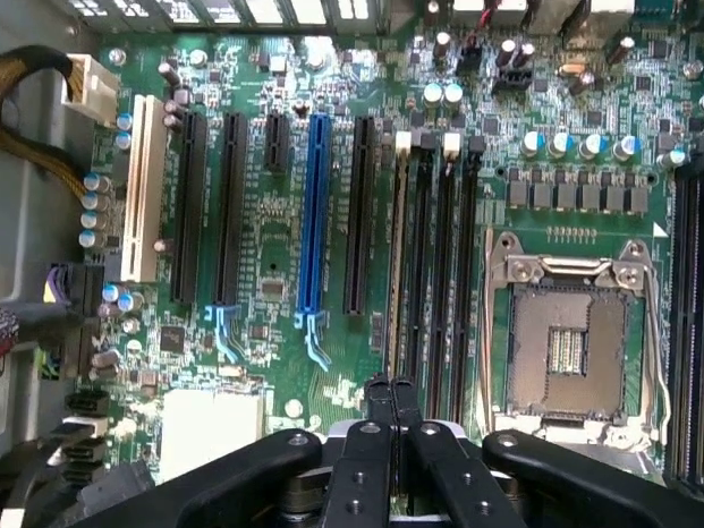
What's the spatial distance between the motherboard near <265, 239> and the empty processor socket near <570, 338>, in mm? Answer in a sentence.

That's roughly 146 mm.

Checking: how far is the motherboard near <265, 239> from my camera right now, in mm? Tell me briefly.

Around 213 mm.

How far is the spot at <669, 105> from the ram near <397, 257>, in mm? Tell me briefly.

Best guess: 140 mm.

I want to know how far the empty processor socket near <570, 338> is from the camera. Answer in mm. Tell me briefly.

196 mm.

need distance the spot at <252, 490> to the spot at <320, 206>
Answer in mm. Answer in a sentence.

My estimate is 137 mm.

